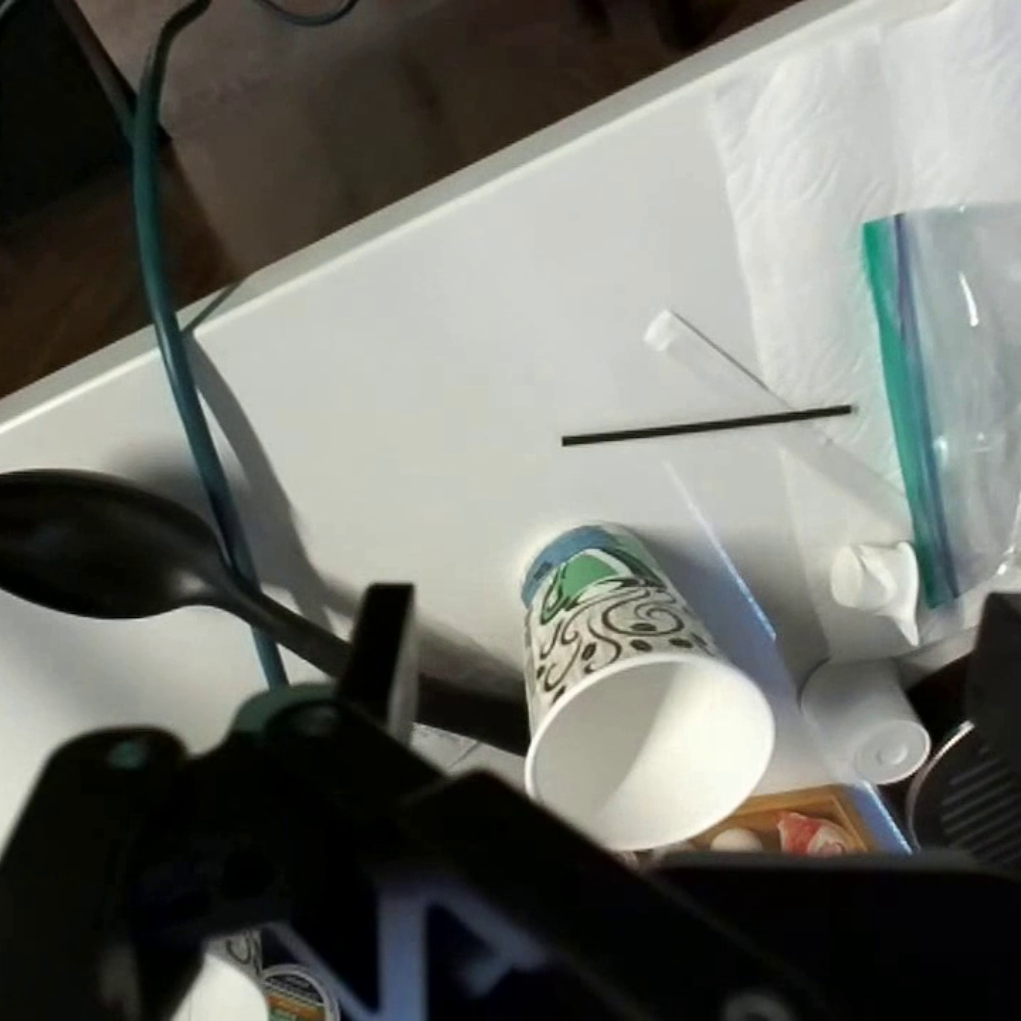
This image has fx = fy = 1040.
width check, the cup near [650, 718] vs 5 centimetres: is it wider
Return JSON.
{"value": true}
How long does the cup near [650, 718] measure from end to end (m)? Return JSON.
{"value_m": 0.115}
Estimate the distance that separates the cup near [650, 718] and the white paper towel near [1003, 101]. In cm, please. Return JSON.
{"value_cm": 26.3}
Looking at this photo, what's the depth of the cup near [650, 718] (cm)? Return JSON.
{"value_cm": 41.5}
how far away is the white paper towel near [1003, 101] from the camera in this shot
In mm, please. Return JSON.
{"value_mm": 375}
